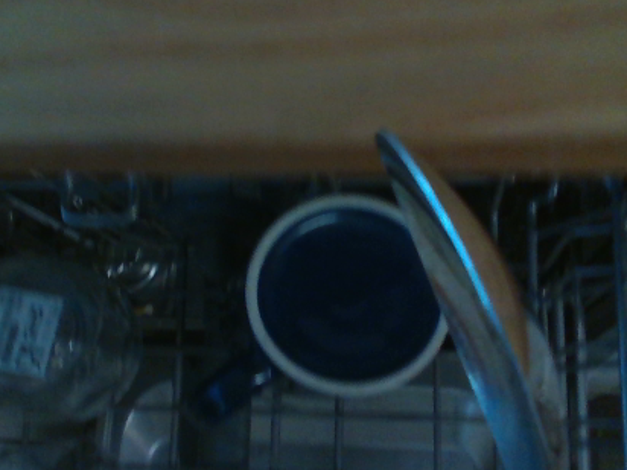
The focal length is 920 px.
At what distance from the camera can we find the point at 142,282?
424 millimetres

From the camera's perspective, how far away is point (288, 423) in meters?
0.453

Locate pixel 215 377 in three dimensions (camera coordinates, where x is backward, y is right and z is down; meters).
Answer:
(-0.348, -0.037, 0.054)

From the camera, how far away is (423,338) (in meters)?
0.343

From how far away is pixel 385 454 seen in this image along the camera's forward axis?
44.5 cm

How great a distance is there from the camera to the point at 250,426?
441 mm

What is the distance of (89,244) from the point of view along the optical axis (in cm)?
41.2

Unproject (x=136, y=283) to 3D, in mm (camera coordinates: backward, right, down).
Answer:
(-424, -82, 23)

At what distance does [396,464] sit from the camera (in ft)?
1.455

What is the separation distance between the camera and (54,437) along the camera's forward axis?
41.3cm

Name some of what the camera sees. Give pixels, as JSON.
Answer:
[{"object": "shiny spoon", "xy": [483, 327]}, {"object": "clear glass", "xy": [29, 333]}]
